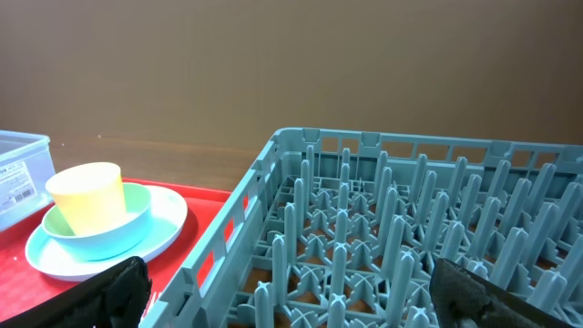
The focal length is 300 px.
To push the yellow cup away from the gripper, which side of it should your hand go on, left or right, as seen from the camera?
right
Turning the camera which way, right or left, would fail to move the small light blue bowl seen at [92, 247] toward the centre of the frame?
right
